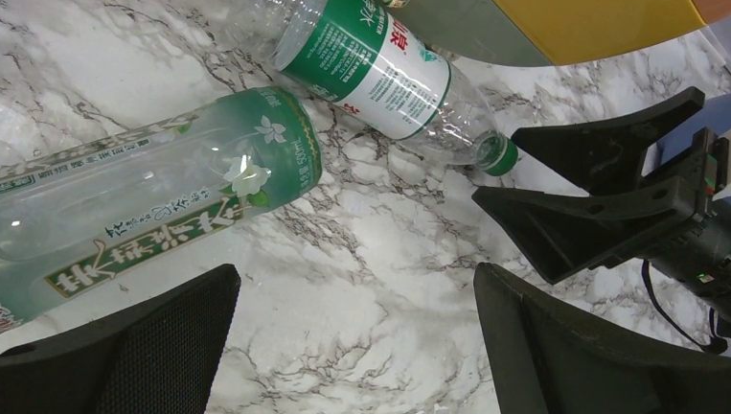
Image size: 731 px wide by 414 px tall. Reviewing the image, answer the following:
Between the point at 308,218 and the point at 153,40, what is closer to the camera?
the point at 153,40

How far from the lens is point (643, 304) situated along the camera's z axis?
54.4cm

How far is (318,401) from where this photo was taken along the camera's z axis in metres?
0.298

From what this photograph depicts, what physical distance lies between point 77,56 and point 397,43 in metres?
0.168

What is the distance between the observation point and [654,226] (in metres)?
0.208

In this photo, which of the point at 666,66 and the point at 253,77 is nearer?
the point at 253,77

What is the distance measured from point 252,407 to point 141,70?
0.713ft

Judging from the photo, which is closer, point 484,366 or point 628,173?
point 628,173

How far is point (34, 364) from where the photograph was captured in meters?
0.062

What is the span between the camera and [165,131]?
191 mm

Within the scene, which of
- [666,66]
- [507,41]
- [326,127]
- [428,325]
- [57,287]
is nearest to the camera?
[57,287]

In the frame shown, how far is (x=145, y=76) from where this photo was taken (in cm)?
23.2

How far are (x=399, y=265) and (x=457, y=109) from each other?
128 mm

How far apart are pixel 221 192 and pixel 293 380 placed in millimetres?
159

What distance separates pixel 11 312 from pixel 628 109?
58.4 centimetres

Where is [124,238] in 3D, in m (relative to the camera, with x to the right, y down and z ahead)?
(-0.103, 0.013, 0.178)

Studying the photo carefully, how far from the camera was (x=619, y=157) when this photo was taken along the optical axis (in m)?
0.296

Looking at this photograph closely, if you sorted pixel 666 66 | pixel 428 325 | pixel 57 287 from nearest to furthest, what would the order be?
pixel 57 287
pixel 428 325
pixel 666 66

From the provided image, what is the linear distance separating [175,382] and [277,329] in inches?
7.21

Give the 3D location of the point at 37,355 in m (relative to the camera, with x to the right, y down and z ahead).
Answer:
(-0.055, 0.025, 0.070)

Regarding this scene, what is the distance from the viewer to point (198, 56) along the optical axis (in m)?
0.245

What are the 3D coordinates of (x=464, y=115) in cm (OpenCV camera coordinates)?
(6.7, -6.2, 28.2)

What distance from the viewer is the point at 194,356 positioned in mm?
111
